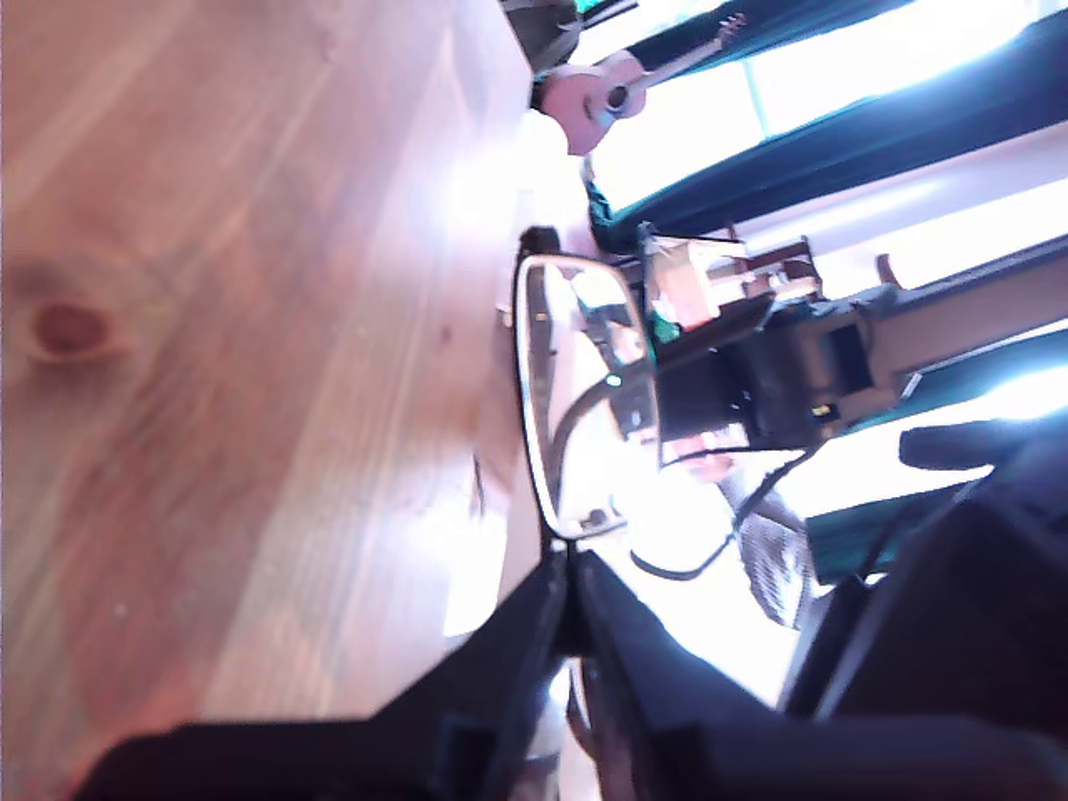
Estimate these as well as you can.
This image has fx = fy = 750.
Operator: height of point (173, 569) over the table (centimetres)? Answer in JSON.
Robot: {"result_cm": 0.0}
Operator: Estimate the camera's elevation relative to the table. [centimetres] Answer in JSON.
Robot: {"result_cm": 13.7}
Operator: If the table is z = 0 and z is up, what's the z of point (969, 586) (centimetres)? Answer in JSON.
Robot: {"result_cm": 15.5}
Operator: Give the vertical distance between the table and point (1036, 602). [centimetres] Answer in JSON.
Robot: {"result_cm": 16.5}
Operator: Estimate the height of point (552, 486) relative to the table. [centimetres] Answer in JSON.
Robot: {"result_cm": 9.2}
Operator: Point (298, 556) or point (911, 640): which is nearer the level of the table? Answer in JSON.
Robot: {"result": "point (298, 556)"}
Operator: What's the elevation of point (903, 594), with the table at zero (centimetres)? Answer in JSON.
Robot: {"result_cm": 14.2}
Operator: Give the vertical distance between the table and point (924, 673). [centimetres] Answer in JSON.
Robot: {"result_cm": 14.2}
